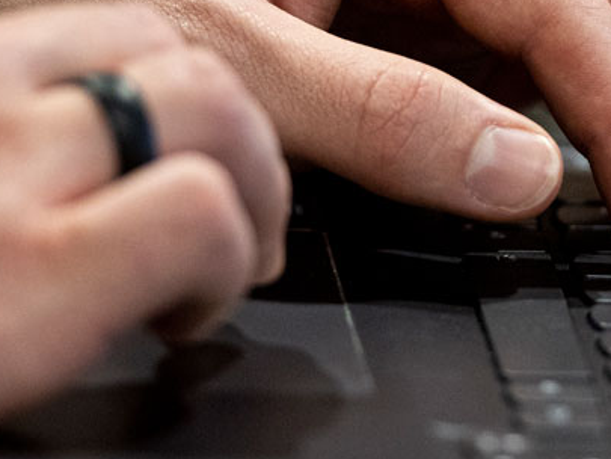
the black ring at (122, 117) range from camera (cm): 43.0
